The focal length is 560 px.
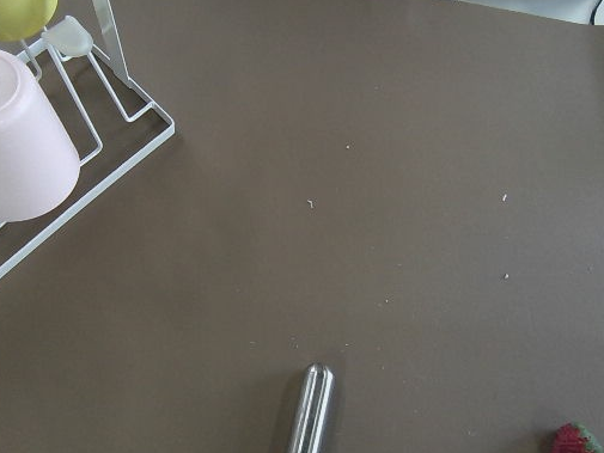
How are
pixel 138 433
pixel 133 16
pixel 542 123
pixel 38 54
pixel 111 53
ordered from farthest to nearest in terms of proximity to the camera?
pixel 542 123 → pixel 133 16 → pixel 38 54 → pixel 111 53 → pixel 138 433

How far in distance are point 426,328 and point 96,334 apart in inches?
10.10

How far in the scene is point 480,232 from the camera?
48.6 cm

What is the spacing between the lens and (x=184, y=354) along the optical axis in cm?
41.6

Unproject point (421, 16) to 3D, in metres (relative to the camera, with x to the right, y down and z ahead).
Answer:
(0.116, -0.204, 0.540)

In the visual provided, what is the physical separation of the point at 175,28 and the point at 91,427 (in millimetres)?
336

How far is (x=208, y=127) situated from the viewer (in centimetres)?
47.0

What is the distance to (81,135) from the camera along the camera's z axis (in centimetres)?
44.4

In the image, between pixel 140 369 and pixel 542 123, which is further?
pixel 542 123

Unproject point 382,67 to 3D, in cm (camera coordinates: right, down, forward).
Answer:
(7.4, -14.8, 51.6)

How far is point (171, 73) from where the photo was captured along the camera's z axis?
0.48m

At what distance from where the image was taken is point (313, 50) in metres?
0.51

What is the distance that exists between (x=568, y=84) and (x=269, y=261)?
0.35 meters

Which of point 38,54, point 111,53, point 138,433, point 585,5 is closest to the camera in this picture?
point 138,433

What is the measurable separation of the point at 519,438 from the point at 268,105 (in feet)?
1.12

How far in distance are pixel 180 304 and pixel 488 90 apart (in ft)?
1.13

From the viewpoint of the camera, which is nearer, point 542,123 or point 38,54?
point 38,54

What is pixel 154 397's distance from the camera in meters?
0.40

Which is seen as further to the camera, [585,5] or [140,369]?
[585,5]

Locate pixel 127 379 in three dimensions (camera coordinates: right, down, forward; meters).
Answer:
(-0.127, 0.112, 0.404)

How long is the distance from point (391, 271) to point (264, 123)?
0.17 metres

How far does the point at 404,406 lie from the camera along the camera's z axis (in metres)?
0.43

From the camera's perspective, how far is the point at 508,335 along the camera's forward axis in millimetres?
464
